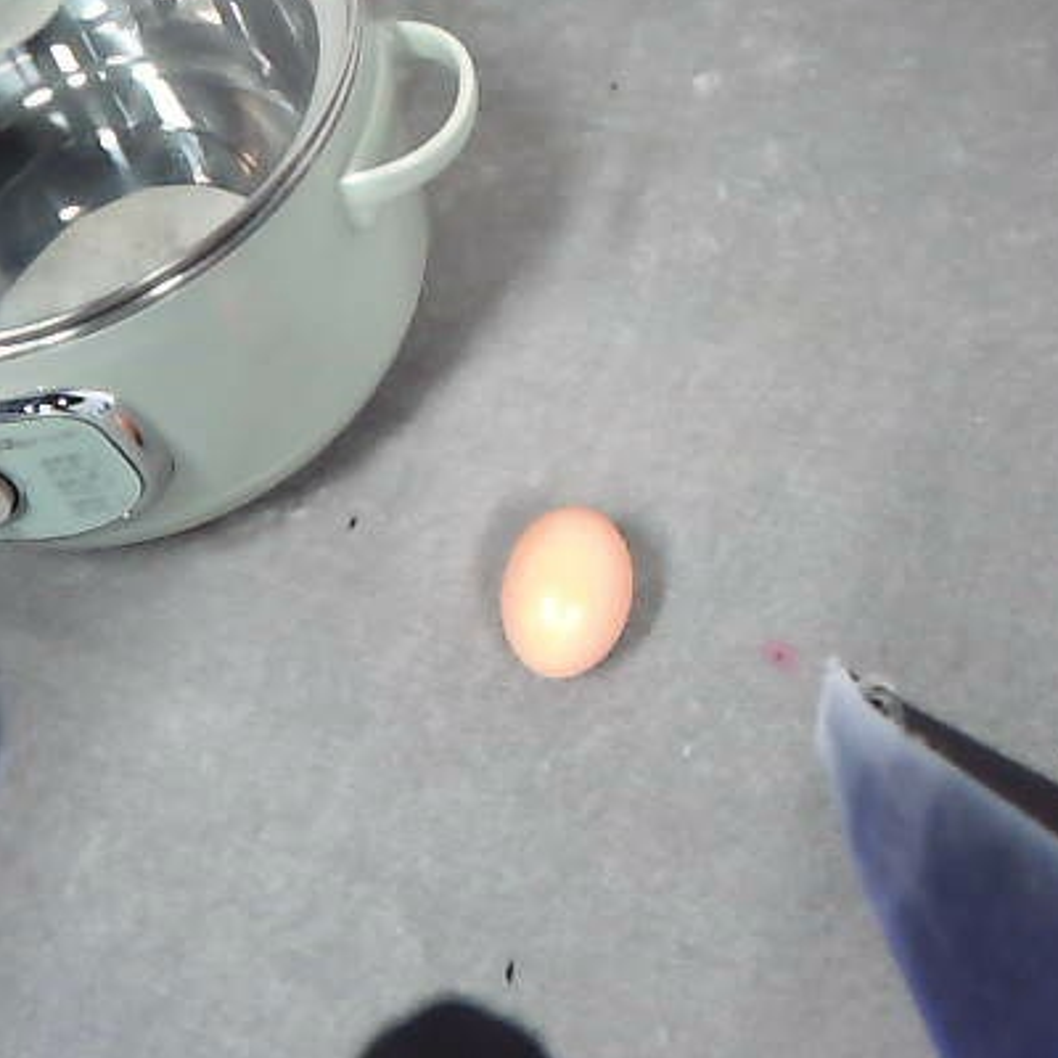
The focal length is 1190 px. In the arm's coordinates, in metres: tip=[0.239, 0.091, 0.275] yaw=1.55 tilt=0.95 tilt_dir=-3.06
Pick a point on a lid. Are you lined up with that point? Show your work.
Lid: at (14, 93)
Going straight down, the gripper lands at: (544, 1039)
Offset right in the image: about -0.192 m
Offset up in the image: about 0.327 m
Image right, in the arm's axes = (cos(yaw), sin(yaw)) = (cos(1.55), sin(1.55)) = (0.021, 1.000)
Image up, in the arm's axes = (-sin(yaw), cos(yaw)) = (-1.000, 0.021)
Move = offset right * image right + offset up * image up = -0.192 * (0.021, 1.000) + 0.327 * (-1.000, 0.021) = (-0.331, -0.185) m
New position = tip + move = (0.239, 0.091) + (-0.331, -0.185) = (-0.092, -0.094) m
Distance to move = sqrt((-0.331)^2 + (-0.185)^2) = 0.379 m
Lined up (within 0.02 m)? 0.379 >= 0.02, so no
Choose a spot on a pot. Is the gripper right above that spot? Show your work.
Pot: at (38, 173)
Going straight down, the gripper lands at: (544, 1039)
Offset right in the image: about -0.193 m
Offset up in the image: about 0.316 m
Image right, in the arm's axes = (cos(yaw), sin(yaw)) = (cos(1.55), sin(1.55)) = (0.021, 1.000)
Image up, in the arm's axes = (-sin(yaw), cos(yaw)) = (-1.000, 0.021)
Move = offset right * image right + offset up * image up = -0.193 * (0.021, 1.000) + 0.316 * (-1.000, 0.021) = (-0.320, -0.186) m
New position = tip + move = (0.239, 0.091) + (-0.320, -0.186) = (-0.081, -0.095) m
Distance to move = sqrt((-0.320)^2 + (-0.186)^2) = 0.370 m
Lined up (within 0.02 m)? 0.370 >= 0.02, so no
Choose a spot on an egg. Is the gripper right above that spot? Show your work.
Egg: at (567, 588)
Going straight down, the gripper lands at: (544, 1039)
Offset right in the image: about 0.014 m
Offset up in the image: about 0.124 m
Image right, in the arm's axes = (cos(yaw), sin(yaw)) = (cos(1.55), sin(1.55)) = (0.021, 1.000)
Image up, in the arm's axes = (-sin(yaw), cos(yaw)) = (-1.000, 0.021)
Move = offset right * image right + offset up * image up = 0.014 * (0.021, 1.000) + 0.124 * (-1.000, 0.021) = (-0.124, 0.017) m
New position = tip + move = (0.239, 0.091) + (-0.124, 0.017) = (0.115, 0.108) m
Distance to move = sqrt((-0.124)^2 + 0.017^2) = 0.125 m
Lined up (within 0.02 m)? 0.125 >= 0.02, so no
